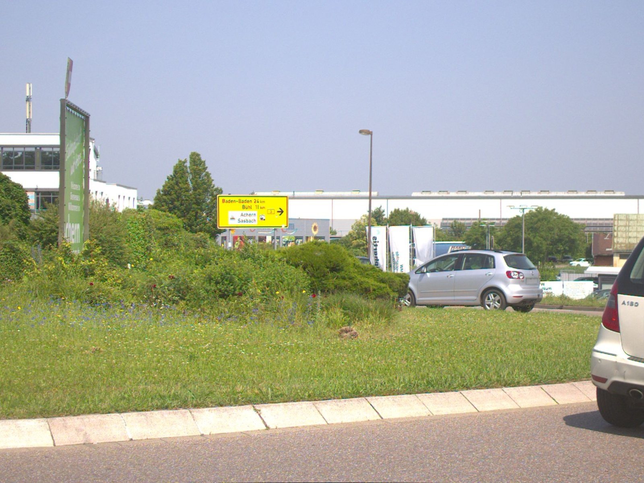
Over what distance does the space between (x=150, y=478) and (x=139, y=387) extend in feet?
9.23

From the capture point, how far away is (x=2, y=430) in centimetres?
887

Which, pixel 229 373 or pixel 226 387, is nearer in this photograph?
pixel 226 387

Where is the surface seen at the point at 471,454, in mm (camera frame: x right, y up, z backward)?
(972, -1374, -8964)

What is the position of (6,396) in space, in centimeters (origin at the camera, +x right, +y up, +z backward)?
(-228, -111, -998)

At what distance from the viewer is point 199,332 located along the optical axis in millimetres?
14719

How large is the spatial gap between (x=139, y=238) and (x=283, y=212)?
2161cm

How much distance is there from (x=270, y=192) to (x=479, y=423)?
1421 inches

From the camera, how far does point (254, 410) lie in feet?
32.2

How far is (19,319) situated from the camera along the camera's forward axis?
1414cm

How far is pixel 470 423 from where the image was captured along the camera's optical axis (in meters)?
10.4

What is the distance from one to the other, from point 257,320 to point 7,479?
8.38 metres

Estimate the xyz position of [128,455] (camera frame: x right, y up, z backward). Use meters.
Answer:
(-1.21, -1.32, -8.59)

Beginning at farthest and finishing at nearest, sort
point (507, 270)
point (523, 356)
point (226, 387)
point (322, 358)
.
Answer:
1. point (507, 270)
2. point (523, 356)
3. point (322, 358)
4. point (226, 387)

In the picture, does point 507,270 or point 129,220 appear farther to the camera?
point 129,220

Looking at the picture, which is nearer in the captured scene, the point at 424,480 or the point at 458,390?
the point at 424,480

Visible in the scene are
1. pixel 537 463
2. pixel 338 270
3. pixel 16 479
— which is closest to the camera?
pixel 16 479

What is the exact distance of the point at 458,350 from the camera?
1454cm

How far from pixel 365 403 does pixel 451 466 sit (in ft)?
6.14

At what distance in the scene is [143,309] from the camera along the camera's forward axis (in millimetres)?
15108

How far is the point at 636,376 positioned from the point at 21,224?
46.4 meters

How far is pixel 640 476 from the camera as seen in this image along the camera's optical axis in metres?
8.36

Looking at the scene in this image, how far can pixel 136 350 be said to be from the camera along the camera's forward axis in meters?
13.1
